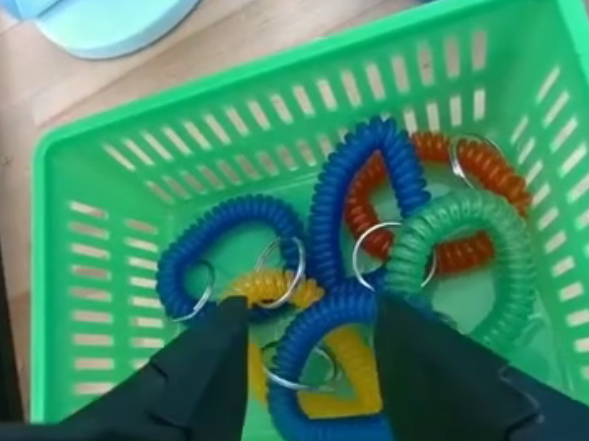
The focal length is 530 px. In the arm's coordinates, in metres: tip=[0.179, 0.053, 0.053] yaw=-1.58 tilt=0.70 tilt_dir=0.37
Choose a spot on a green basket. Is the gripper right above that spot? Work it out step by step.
Green basket: at (584, 141)
Spot straight below the gripper: (346, 340)
Error right in the image ≈ 0.061 m
Error up in the image ≈ 0.040 m
Image right, in the arm's axes = (cos(yaw), sin(yaw)) = (cos(-1.58), sin(-1.58)) = (-0.009, -1.000)
Image up, in the arm's axes = (-sin(yaw), cos(yaw)) = (1.000, -0.009)
Move = error right * image right + error up * image up = 0.061 * (-0.009, -1.000) + 0.040 * (1.000, -0.009) = (0.039, -0.061) m
New position = tip + move = (0.179, 0.053) + (0.039, -0.061) = (0.218, -0.008) m
Length of the move = sqrt(0.039^2 + (-0.061)^2) = 0.072 m
Lined up (within 0.02 m)? 0.072 >= 0.02, so no
